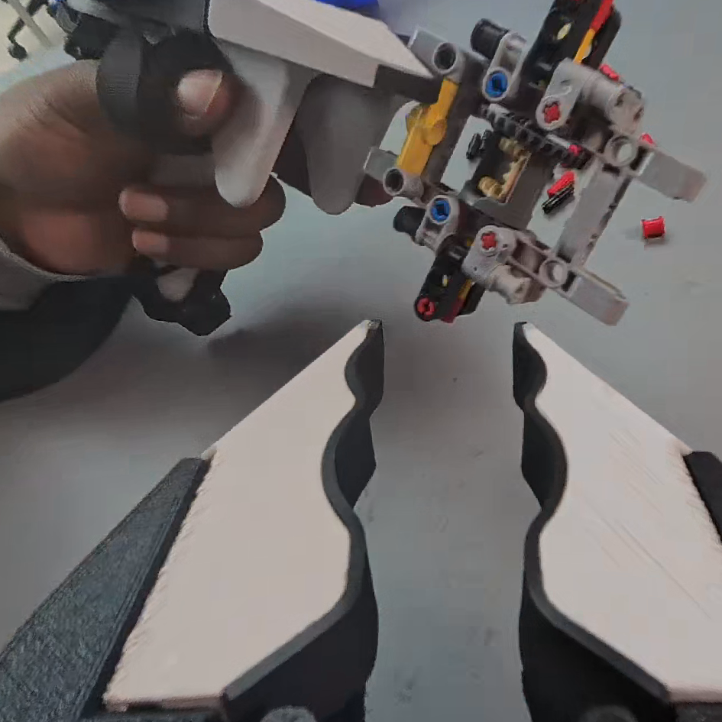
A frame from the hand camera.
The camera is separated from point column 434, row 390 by 9.1 inches.
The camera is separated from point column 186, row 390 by 11.3 inches.
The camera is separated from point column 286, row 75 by 6.8 inches.
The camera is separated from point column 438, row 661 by 6.8 inches.
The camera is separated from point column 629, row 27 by 13.1 inches.
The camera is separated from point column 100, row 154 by 9.4 inches.
